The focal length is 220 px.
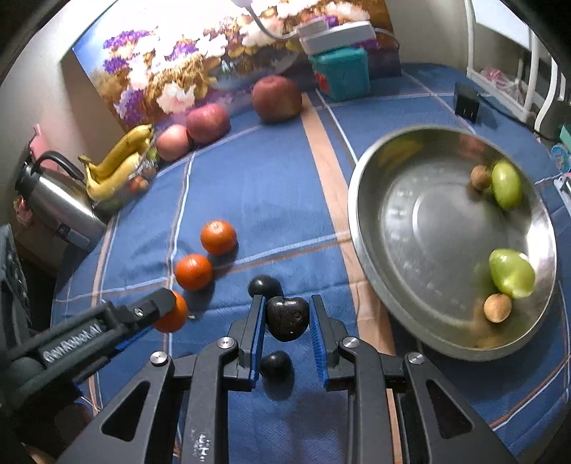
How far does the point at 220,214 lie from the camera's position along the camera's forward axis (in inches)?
10.05

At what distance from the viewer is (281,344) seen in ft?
0.56

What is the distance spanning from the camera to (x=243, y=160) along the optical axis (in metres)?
0.29

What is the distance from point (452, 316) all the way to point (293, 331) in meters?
0.13

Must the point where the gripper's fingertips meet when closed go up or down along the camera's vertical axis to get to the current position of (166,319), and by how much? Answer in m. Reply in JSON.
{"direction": "down", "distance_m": 0.021}

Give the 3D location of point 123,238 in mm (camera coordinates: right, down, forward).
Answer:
(-291, -12, 318)

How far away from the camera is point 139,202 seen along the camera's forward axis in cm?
34.8

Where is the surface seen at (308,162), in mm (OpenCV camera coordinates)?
(28, -98, 246)

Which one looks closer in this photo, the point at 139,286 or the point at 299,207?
the point at 299,207

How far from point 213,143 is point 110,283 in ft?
1.00

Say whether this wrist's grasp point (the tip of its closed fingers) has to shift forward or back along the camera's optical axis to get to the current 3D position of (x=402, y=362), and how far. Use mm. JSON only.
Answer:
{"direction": "back", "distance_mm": 62}

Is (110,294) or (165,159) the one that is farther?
(165,159)

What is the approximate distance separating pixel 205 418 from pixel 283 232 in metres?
0.18

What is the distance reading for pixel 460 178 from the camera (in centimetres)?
17.7

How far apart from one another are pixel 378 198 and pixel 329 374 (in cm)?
17.0

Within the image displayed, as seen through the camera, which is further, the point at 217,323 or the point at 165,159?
the point at 165,159

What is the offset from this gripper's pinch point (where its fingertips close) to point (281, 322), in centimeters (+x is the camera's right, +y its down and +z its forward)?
(-0.3, 0.5, -1.6)

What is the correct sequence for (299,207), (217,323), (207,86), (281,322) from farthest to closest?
(207,86) → (299,207) → (217,323) → (281,322)

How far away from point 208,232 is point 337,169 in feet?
0.50

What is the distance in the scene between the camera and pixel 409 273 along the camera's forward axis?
0.16m

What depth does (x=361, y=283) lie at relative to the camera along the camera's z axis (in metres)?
0.17

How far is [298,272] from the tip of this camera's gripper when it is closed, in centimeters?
6.6

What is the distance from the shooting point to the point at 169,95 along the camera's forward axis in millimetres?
310

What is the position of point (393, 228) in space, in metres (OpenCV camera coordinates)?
(0.099, -0.015, 0.182)

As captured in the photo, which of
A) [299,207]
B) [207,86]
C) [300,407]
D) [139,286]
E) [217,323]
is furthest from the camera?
[207,86]

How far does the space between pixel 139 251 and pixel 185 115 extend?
282mm

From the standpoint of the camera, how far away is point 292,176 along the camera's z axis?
24.3cm
